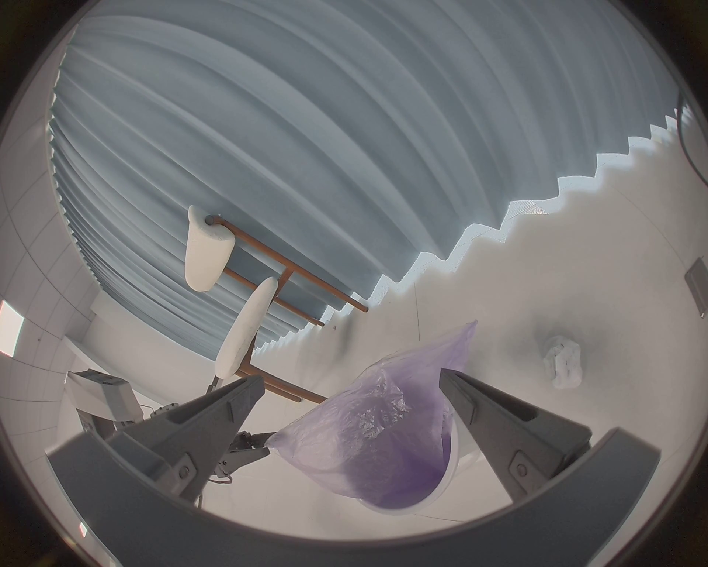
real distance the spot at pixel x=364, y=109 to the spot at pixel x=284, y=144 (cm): 24.1
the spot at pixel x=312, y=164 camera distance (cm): 50.5
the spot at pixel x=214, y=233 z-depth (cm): 46.0
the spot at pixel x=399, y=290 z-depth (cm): 79.6
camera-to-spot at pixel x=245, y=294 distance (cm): 99.1
